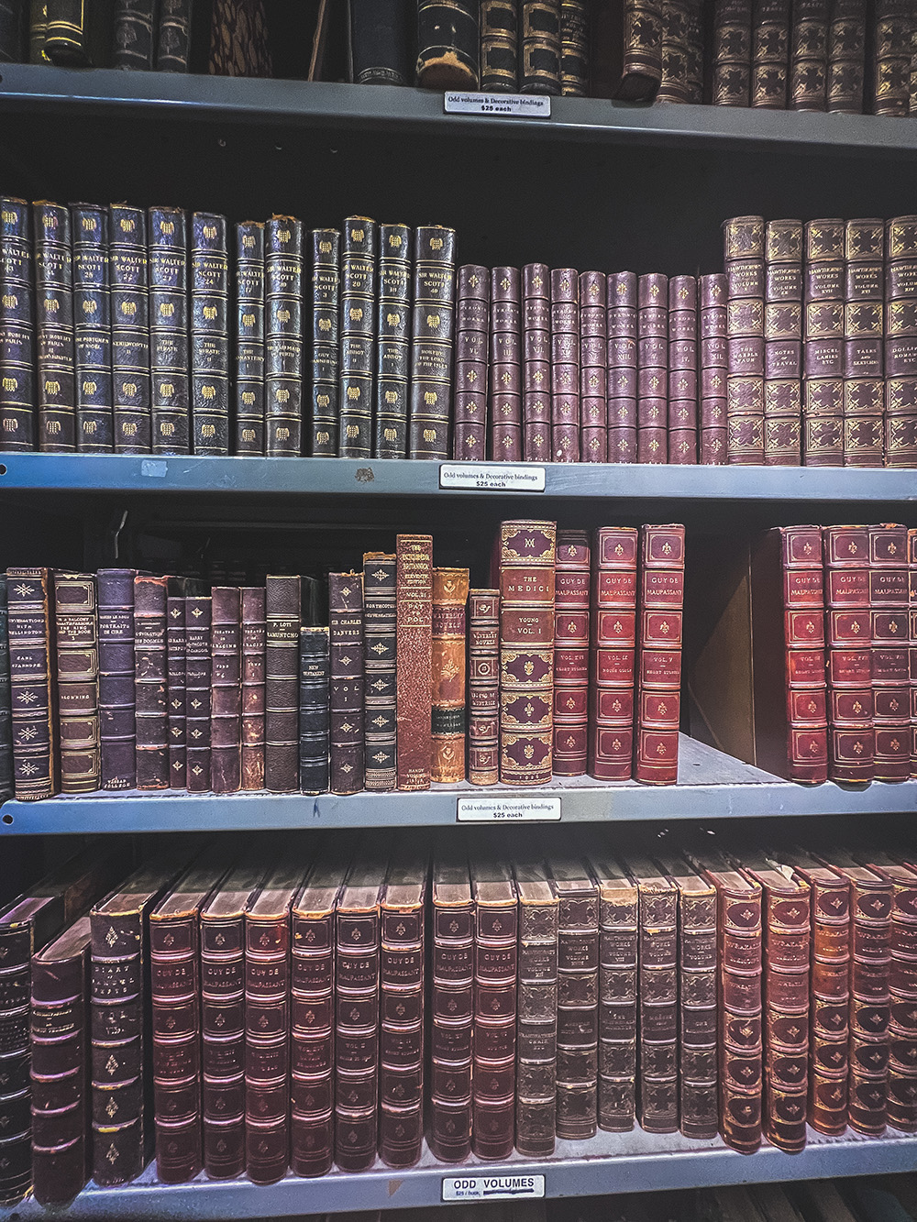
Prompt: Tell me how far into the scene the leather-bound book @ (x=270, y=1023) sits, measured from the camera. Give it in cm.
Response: roughly 53.5cm

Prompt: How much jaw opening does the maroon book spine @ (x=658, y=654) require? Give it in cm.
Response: roughly 3.5cm

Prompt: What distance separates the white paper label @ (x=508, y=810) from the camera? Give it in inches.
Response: roughly 21.6in

